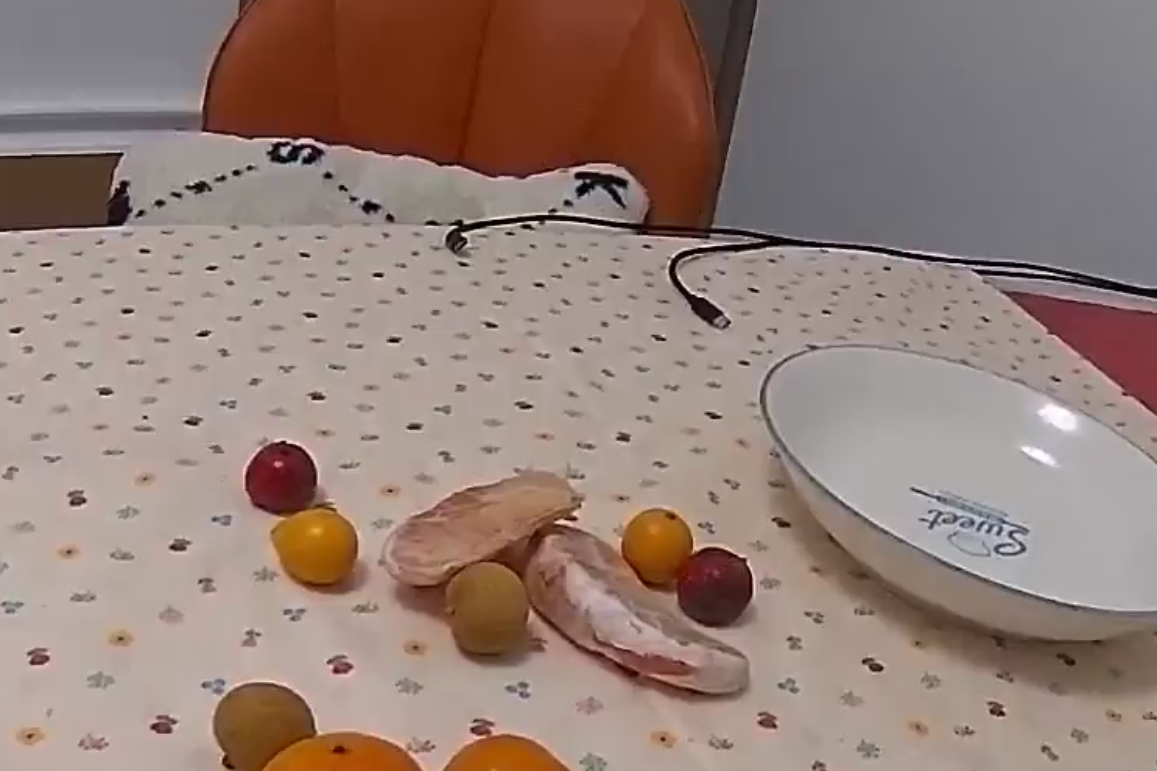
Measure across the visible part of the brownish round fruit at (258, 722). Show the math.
True size ≈ 2.6 cm
Edges: (219, 753), (297, 693)
Size in the image = √((297 − 219)² + (753 − 693)²) = 98 px
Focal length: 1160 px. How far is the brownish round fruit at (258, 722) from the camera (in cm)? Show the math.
Distance from the camera = focal length × true size ÷ size in the image = 1160 × 2.6 ÷ 98 = 30.8 cm
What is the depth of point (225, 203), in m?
0.971
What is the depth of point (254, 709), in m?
0.297
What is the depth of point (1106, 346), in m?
0.724
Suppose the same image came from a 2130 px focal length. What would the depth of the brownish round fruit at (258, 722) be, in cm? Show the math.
Distance from the camera = focal length × true size ÷ size in the image = 2130 × 2.6 ÷ 98 = 56.5 cm
